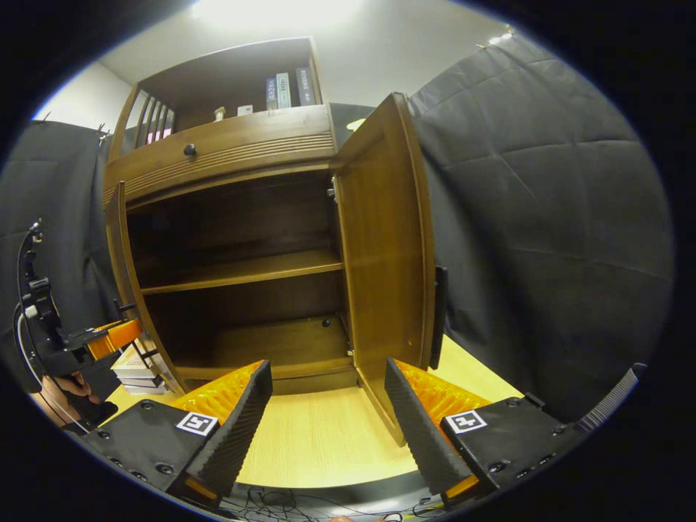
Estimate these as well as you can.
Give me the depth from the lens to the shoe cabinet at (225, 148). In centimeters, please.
34.8 cm.
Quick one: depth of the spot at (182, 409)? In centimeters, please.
6.4 cm.
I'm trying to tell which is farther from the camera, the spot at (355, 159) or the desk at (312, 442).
The desk at (312, 442).
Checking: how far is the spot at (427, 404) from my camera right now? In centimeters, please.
8.6 cm.
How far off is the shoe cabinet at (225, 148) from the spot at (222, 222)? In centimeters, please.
37.8 cm.
